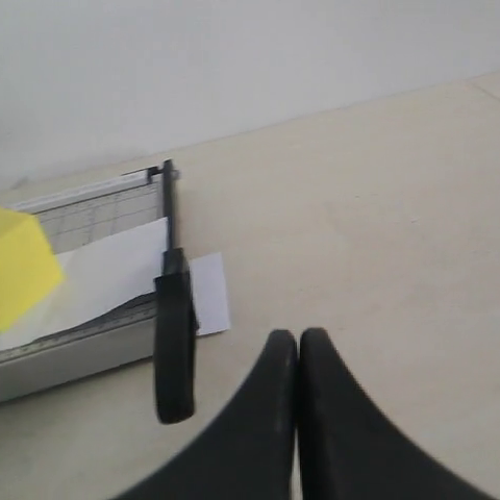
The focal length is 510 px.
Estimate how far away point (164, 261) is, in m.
0.376
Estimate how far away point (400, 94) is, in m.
0.695
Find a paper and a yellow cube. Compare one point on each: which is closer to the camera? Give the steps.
Paper: at (109, 271), depth ≈ 41.3 cm
Yellow cube: at (15, 268), depth ≈ 37.4 cm
Depths: 37.4 < 41.3
Closer: yellow cube
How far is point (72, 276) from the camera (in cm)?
41.7
